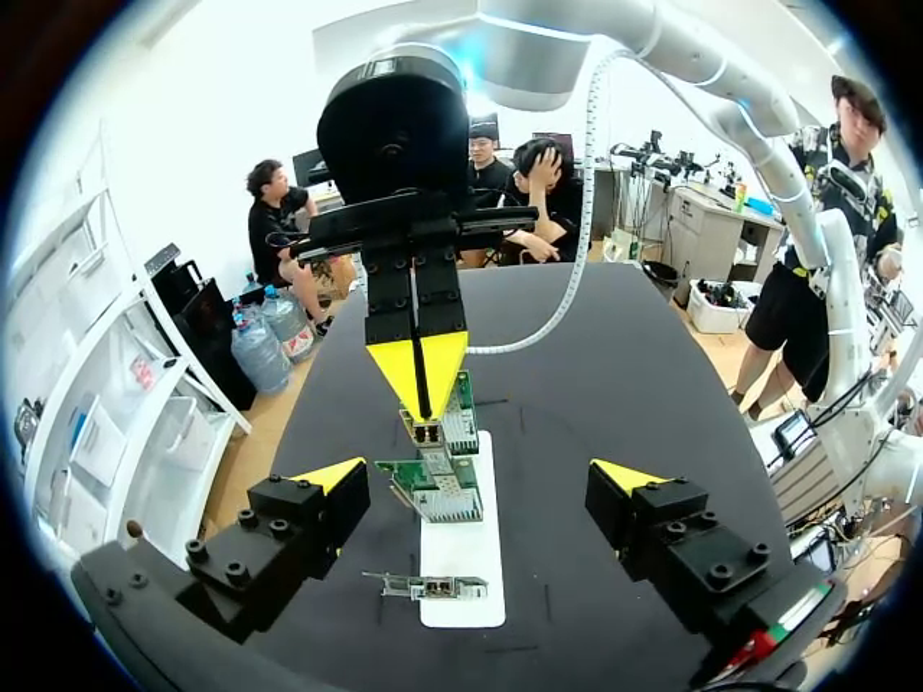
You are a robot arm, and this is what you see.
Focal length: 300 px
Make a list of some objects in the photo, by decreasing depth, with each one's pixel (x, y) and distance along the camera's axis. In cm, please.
1. black trash bin: [665, 278], 162.6 cm
2. white storage bin: [707, 317], 144.5 cm
3. clear plastic water bottle: [284, 316], 143.3 cm
4. clear plastic water bottle: [257, 351], 127.1 cm

